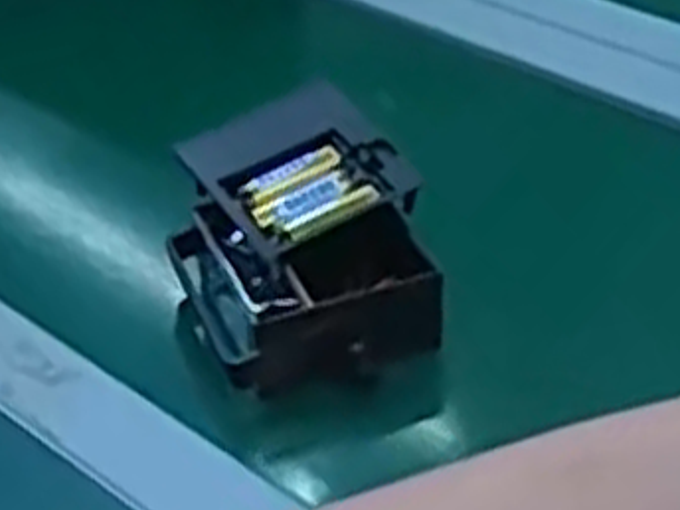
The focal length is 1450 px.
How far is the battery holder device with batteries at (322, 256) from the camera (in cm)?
61.6
